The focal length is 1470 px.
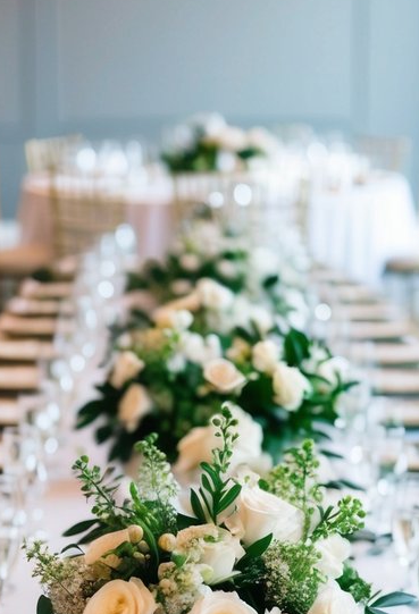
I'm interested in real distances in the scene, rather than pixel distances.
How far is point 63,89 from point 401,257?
14.5 ft

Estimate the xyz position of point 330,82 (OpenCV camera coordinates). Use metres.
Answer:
(0.99, -1.83, 11.91)

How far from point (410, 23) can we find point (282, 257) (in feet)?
24.6

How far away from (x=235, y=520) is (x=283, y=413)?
1.00 m

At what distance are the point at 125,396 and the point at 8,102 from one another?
936cm

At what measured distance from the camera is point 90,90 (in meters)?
11.8

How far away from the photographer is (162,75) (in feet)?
38.9

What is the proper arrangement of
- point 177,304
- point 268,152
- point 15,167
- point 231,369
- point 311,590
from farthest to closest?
point 15,167
point 268,152
point 177,304
point 231,369
point 311,590

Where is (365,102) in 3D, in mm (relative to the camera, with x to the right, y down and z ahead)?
(1266, -1664, 11939)

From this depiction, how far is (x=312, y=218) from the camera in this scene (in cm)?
814

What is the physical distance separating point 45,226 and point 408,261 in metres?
2.14

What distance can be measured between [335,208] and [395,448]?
5707mm

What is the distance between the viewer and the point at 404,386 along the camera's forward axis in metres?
3.81

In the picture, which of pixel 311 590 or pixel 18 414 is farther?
pixel 18 414

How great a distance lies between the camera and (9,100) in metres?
11.8

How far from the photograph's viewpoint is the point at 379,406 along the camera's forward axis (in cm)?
282

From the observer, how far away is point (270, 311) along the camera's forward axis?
347 centimetres

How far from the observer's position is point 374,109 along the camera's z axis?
11939mm

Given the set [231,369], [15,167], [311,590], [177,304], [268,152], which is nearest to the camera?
[311,590]

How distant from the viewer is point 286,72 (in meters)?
11.9

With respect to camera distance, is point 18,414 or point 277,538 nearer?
point 277,538

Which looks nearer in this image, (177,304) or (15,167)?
(177,304)

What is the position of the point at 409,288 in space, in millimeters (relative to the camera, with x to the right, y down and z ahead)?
(1241, -113, 9108)
